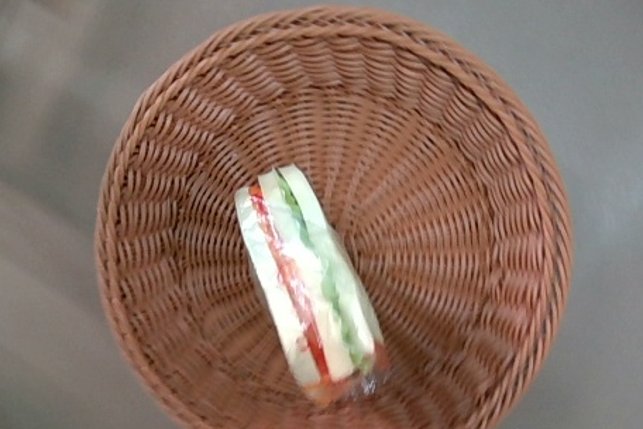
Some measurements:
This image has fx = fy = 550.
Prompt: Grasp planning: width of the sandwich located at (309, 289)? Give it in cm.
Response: around 5.8 cm

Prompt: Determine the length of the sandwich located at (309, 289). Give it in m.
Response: around 0.148 m

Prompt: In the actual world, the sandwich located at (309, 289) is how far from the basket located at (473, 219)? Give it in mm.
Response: around 120 mm

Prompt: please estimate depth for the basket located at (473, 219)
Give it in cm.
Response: around 36.3 cm

